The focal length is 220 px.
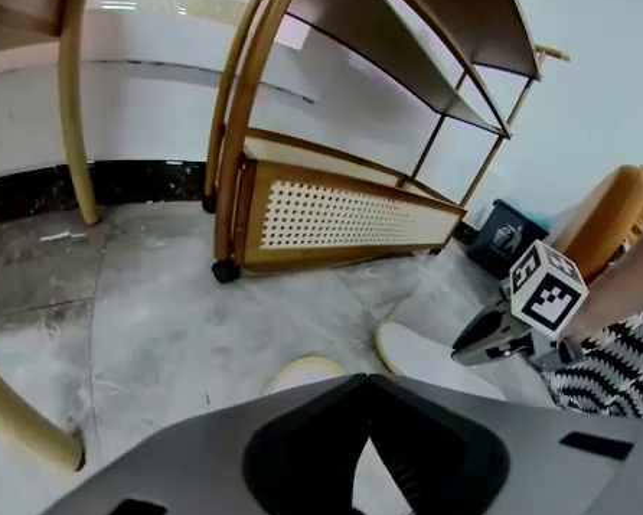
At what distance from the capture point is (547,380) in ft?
1.01

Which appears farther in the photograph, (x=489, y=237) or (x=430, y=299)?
(x=489, y=237)

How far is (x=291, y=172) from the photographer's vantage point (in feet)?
0.90

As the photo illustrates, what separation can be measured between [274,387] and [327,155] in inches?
21.95

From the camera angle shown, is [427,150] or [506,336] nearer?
[506,336]

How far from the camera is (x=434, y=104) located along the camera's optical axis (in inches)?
21.90

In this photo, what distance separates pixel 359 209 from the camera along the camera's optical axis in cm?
36.9

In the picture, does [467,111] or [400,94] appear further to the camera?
[400,94]

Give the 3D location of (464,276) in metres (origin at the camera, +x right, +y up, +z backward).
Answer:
(0.492, -0.063, -0.643)

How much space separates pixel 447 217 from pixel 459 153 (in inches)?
22.27

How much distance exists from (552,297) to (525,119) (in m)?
1.16

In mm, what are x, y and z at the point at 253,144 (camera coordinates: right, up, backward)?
(-163, 255, -476)

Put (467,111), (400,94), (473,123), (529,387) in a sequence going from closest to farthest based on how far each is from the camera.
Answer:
(529,387) < (467,111) < (473,123) < (400,94)

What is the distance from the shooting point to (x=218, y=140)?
0.41 m

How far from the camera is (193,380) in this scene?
212 millimetres

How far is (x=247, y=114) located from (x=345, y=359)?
0.33m

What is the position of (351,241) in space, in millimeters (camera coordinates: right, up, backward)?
(55, 30, -410)

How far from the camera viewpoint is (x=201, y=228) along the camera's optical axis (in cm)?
43.4

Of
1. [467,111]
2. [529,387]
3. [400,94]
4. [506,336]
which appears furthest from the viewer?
[400,94]

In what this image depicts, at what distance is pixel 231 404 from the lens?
203 mm

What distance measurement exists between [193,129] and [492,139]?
1275 millimetres

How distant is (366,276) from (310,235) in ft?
0.59

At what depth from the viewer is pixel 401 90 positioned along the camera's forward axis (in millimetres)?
565
